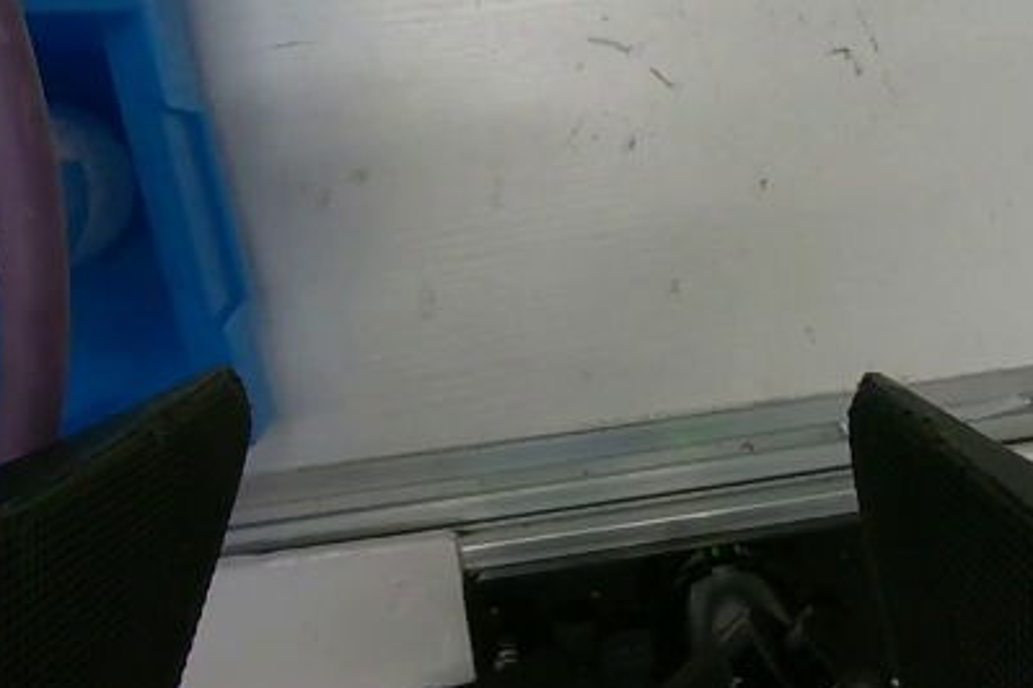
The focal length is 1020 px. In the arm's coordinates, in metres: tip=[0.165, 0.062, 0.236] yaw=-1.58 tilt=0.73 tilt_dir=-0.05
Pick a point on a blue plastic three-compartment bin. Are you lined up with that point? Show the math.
Blue plastic three-compartment bin: pixel (141, 332)
Going straight down, the gripper lands at: (547, 234)
Gap right in the image ~ -0.148 m
Gap up in the image ~ -0.036 m
Image right, in the arm's axes = (cos(yaw), sin(yaw)) = (cos(-1.58), sin(-1.58)) = (-0.009, -1.000)
Image up, in the arm's axes = (-sin(yaw), cos(yaw)) = (1.000, -0.009)
Move = gap right * image right + gap up * image up = -0.148 * (-0.009, -1.000) + (-0.036) * (1.000, -0.009) = (-0.035, 0.148) m
Goal = tip + move = (0.165, 0.062) + (-0.035, 0.148) = (0.130, 0.210) m
Length of the move = sqrt((-0.035)**2 + 0.148**2) = 0.152 m
Lined up (within 0.02 m)? 0.152 >= 0.02, so no
